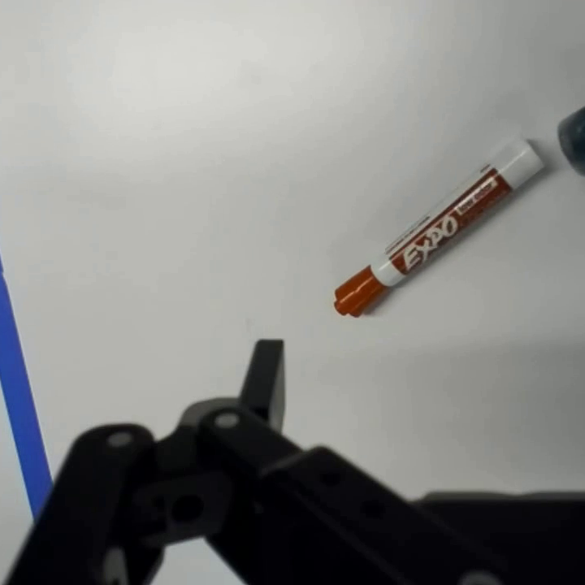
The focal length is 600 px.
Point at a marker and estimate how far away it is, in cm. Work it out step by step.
Pixel: (444, 232)
Edges: (335, 309), (534, 149)
Apparent size = sqrt((534 - 335)**2 + (309 - 149)**2) = 255 px
Real size ~ 12.1 cm
Distance from the camera = focal length * real size / apparent size = 600 * 12.1 / 255 = 28.5 cm
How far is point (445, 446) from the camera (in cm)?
31.9
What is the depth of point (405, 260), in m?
0.291
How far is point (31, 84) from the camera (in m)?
0.342
